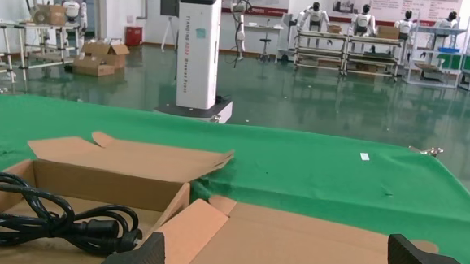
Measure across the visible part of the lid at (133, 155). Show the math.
True span: about 33.5 cm
Endpoints: (30, 141), (217, 168)
Apparent span = sqrt((217 - 30)^2 + (168 - 141)^2) = 189 px
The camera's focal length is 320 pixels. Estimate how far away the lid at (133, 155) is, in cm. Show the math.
Distance from the camera = focal length * true span / apparent span = 320 * 33.5 / 189 = 56.7 cm
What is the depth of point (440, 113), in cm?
407.8
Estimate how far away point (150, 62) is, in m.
5.725
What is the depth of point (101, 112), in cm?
85.1
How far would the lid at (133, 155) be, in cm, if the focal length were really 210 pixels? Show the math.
Distance from the camera = focal length * true span / apparent span = 210 * 33.5 / 189 = 37.2 cm
